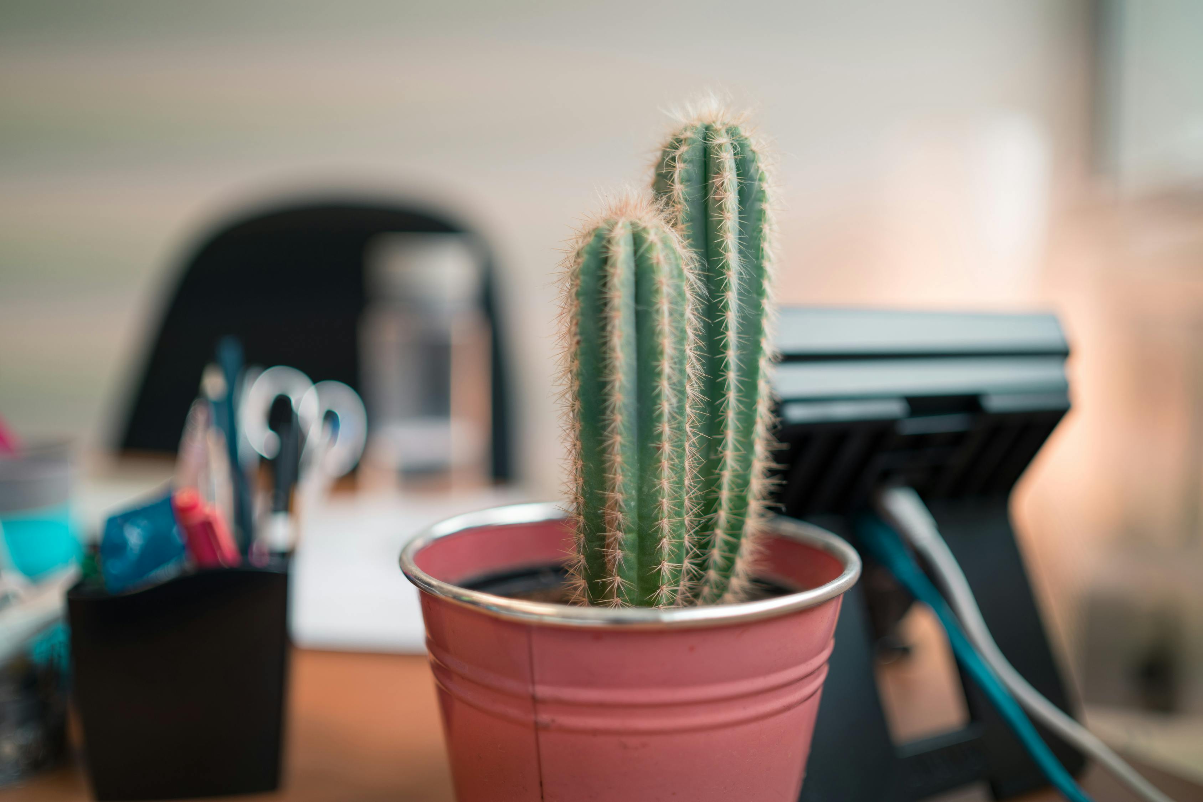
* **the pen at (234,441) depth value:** 39.1 centimetres.
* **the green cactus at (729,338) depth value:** 27.3 centimetres.
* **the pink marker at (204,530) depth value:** 33.8 centimetres.
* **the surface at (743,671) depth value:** 24.1 centimetres.
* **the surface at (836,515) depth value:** 38.7 centimetres.
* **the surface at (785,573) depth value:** 31.7 centimetres.
